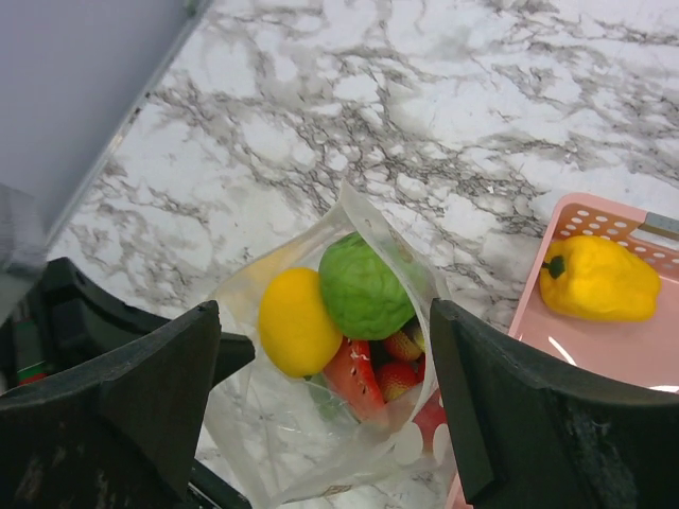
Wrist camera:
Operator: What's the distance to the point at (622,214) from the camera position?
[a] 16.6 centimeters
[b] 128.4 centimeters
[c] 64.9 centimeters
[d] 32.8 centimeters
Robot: d
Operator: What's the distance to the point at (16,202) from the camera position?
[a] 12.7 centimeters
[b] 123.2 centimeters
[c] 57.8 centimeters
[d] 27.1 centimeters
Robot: a
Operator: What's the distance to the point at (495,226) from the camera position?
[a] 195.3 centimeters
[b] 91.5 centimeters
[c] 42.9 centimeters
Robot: c
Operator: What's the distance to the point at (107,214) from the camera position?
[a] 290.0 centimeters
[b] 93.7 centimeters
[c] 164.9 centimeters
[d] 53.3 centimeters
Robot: d
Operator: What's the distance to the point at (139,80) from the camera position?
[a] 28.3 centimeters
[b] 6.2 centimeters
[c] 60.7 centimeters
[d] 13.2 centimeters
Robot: c
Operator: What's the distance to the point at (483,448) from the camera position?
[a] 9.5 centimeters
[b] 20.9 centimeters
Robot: a
